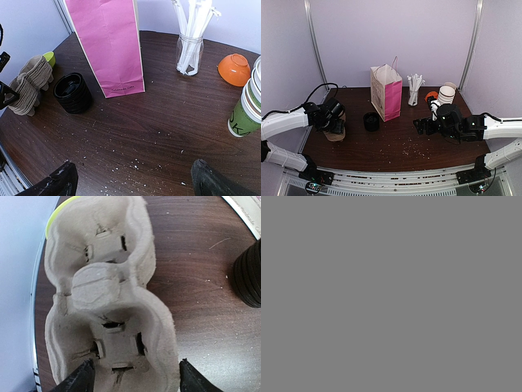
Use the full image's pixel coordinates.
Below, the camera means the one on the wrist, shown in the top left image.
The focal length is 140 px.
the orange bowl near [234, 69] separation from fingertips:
0.389 meters
